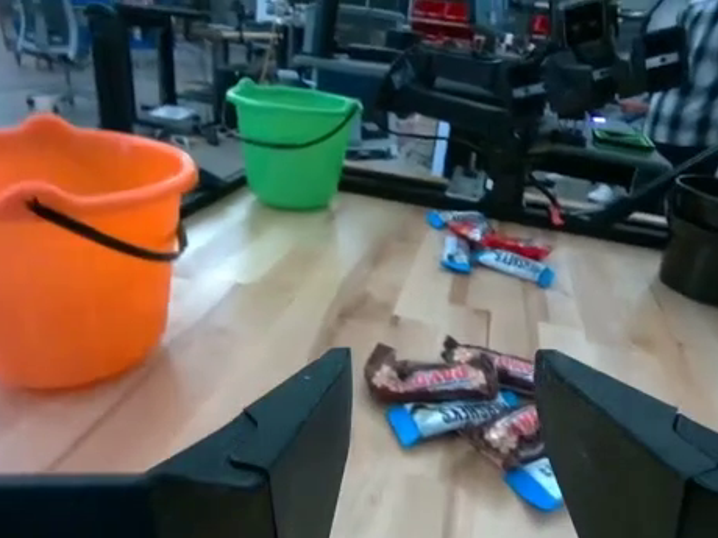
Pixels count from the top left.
Toward the orange basket at x=39, y=230, the dark brown candy bar at x=403, y=381 must move in the image in this vertical direction: up.
compared to the orange basket at x=39, y=230, the brown PayDay bar at x=508, y=440 is more to the right in this shot.
Carrying the dark brown candy bar at x=403, y=381 to the orange basket at x=39, y=230 means a horizontal move to the left in the frame.
Along the image's vertical axis, the brown PayDay bar at x=508, y=440 is displaced from the orange basket at x=39, y=230 in this direction: down.
